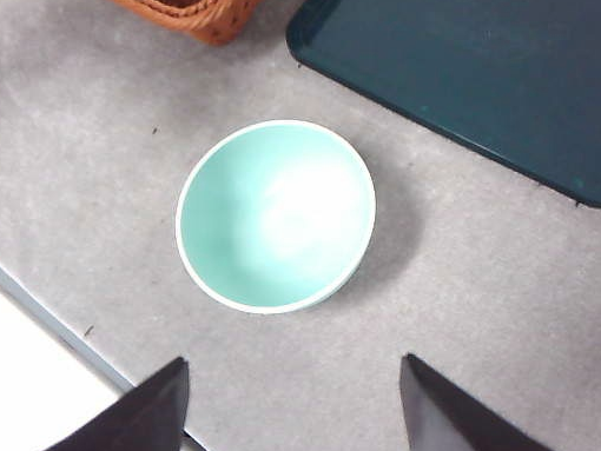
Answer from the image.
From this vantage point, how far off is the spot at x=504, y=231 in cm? 33.2 centimetres
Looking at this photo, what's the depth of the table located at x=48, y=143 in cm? 43.6 centimetres
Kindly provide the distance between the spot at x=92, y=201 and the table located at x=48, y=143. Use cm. 7.4 centimetres
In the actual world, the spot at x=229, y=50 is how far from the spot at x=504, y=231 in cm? 25.2 centimetres
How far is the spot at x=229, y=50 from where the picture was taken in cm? 42.8 centimetres
